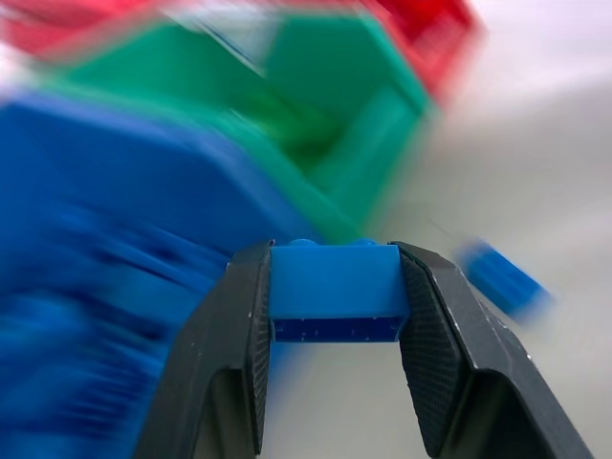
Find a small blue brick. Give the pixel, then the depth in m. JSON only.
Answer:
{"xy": [334, 304], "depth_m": 0.084}

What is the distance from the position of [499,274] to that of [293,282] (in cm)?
11.3

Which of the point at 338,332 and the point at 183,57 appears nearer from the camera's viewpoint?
the point at 338,332

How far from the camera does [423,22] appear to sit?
0.913ft

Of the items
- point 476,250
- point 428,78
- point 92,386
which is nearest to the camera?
point 92,386

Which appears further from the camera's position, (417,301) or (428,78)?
(428,78)

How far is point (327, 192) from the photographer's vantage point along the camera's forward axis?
0.159 meters

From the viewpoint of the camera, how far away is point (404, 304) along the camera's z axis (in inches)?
3.27

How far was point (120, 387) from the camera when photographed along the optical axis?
0.435ft

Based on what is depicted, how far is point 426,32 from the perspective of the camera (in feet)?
0.878

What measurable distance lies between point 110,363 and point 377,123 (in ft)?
0.539

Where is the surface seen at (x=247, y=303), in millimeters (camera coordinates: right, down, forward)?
(-11, 14, 70)

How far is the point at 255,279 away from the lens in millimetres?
78

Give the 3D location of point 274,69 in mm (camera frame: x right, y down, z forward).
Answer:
(-20, -108, 249)

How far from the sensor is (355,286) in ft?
0.283

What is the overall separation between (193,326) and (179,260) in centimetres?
11.2

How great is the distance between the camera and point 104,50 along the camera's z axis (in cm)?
20.4

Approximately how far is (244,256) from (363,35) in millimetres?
173
